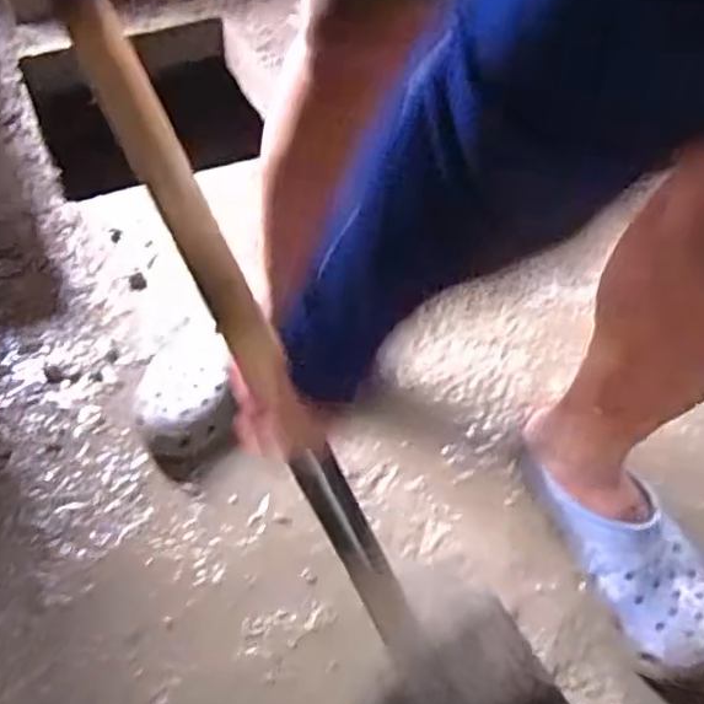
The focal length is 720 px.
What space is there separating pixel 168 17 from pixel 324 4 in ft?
3.47

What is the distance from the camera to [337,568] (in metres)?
0.80

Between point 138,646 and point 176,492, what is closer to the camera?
point 138,646

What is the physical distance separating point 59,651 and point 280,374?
408 mm

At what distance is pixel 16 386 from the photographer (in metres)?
0.86

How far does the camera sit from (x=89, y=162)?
1271 millimetres

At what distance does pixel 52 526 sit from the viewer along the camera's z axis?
0.78 metres

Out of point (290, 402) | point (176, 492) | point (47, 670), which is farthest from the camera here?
point (176, 492)

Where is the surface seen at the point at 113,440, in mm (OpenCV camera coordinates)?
(-293, 107, 845)

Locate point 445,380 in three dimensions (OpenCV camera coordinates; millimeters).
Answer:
(110, 34, 953)

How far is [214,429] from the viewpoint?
2.852 ft

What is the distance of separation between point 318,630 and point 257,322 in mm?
379

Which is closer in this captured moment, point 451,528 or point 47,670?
point 47,670

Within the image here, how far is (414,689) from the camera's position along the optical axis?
0.66 m

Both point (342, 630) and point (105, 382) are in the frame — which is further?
point (105, 382)

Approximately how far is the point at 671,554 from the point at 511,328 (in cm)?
32.4

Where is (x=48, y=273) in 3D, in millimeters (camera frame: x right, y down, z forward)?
(-436, -112, 968)

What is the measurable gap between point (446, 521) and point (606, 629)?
0.597ft

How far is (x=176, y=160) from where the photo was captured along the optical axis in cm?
51.1

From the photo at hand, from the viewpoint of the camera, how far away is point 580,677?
770 mm

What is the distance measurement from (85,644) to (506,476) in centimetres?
50.5

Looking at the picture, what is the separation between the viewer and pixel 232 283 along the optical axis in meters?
0.54

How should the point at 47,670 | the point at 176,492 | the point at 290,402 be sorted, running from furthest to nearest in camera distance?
1. the point at 176,492
2. the point at 47,670
3. the point at 290,402
